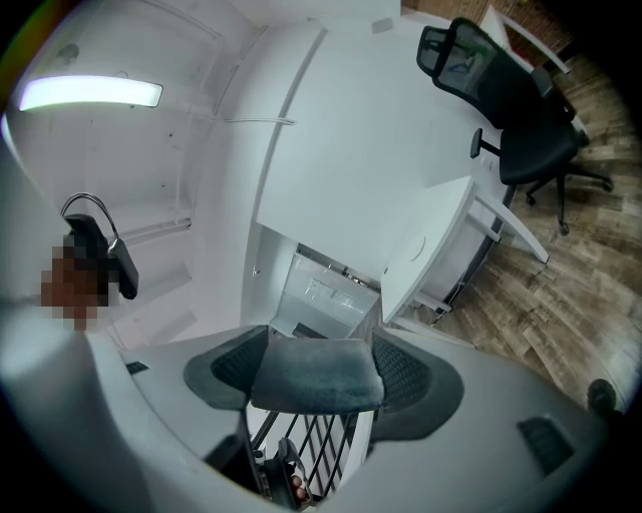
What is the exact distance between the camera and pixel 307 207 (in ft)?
4.596

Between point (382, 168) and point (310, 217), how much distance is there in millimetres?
772

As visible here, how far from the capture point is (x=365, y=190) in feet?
3.901

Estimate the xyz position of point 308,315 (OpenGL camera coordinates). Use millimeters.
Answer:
(-388, -1936, -4594)

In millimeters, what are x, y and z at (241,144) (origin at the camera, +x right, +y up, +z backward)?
(-873, 1206, -1340)

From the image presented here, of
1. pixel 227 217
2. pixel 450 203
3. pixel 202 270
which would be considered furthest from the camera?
pixel 202 270

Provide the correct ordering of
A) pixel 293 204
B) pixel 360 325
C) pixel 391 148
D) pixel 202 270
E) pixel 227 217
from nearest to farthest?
pixel 391 148, pixel 293 204, pixel 227 217, pixel 202 270, pixel 360 325

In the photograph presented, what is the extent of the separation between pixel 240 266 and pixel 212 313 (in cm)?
184.7

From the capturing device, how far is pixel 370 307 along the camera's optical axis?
12.489 ft

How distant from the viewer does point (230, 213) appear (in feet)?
5.508

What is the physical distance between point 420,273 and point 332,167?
1.082 metres

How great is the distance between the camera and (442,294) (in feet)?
3.826

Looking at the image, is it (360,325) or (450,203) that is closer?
(450,203)

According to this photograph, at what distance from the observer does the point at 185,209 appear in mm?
1752

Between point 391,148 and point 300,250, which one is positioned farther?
point 300,250

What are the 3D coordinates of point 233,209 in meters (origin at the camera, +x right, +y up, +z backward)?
(-1.054, 0.535, -1.641)

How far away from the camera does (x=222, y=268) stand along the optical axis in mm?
2050

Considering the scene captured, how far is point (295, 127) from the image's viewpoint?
3.847 feet

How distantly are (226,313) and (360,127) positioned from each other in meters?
3.327

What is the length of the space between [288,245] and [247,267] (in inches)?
78.77

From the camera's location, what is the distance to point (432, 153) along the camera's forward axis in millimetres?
907

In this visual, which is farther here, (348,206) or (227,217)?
(227,217)

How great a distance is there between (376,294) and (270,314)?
3415mm
